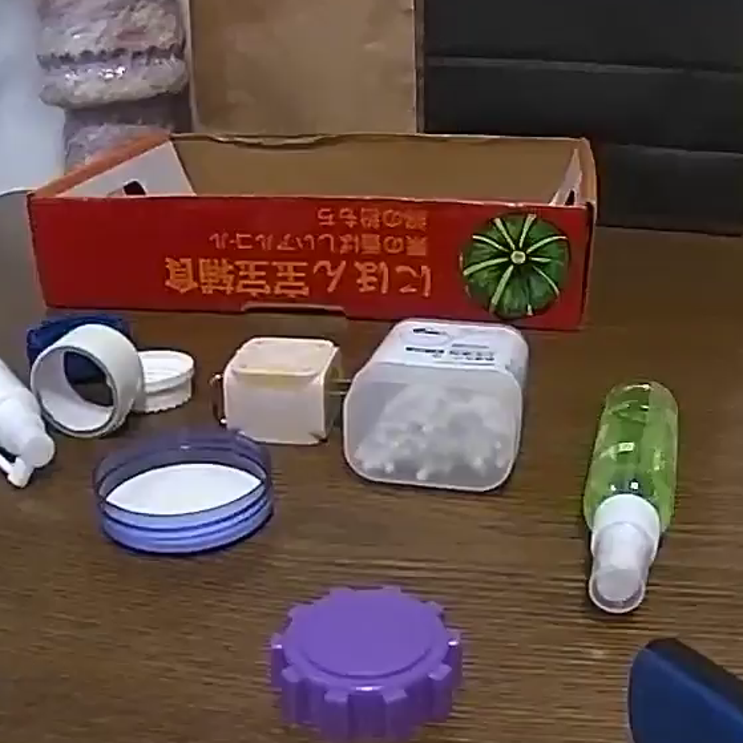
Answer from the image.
Prompt: What width must the gripper clear to close on the purple cap in inches? Roughly is fine.
Response: 2 inches

Prompt: Give me the range from the camera to the box near <392, 229>. In inches, please. Roughly is fine.
Response: 21 inches

